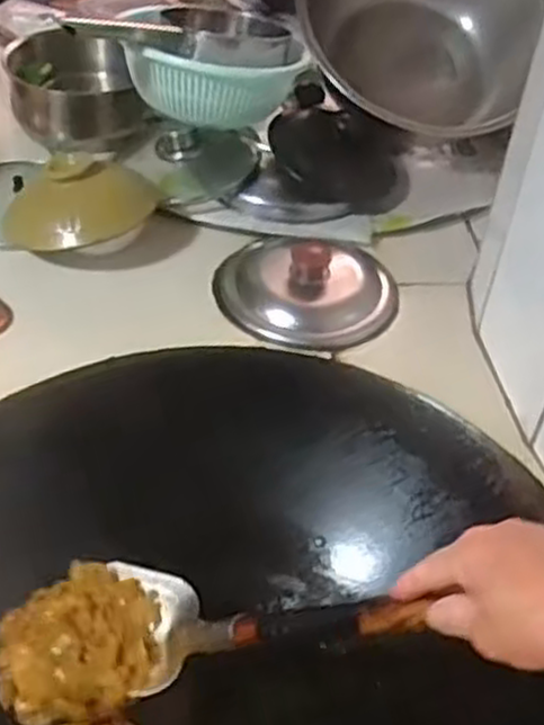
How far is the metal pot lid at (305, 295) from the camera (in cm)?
87.5
